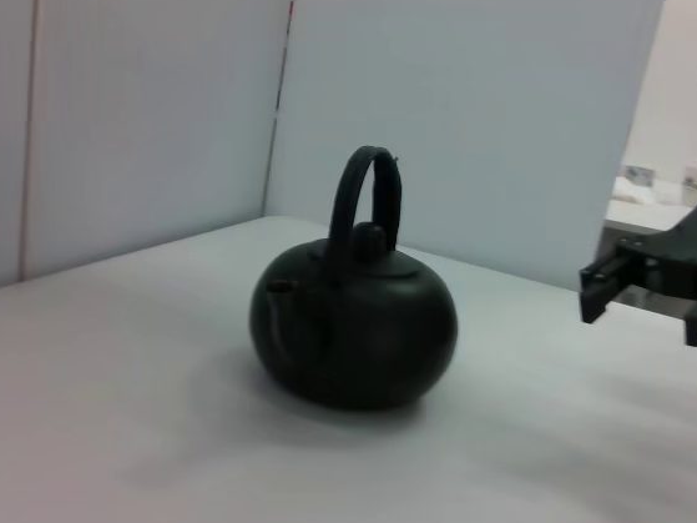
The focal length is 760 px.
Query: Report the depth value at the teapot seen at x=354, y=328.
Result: Looks like 430 mm.
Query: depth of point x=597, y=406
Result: 537 mm, roughly.
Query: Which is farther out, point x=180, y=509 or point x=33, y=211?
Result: The farther one is point x=33, y=211.
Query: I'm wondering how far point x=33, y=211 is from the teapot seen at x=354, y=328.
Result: It's about 297 mm.
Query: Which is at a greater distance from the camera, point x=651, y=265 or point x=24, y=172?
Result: Point x=24, y=172, I'd say.
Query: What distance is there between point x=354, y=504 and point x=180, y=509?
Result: Just about 83 mm.
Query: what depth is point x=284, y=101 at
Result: It's 914 mm away.
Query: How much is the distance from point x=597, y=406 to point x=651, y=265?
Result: Roughly 150 mm.
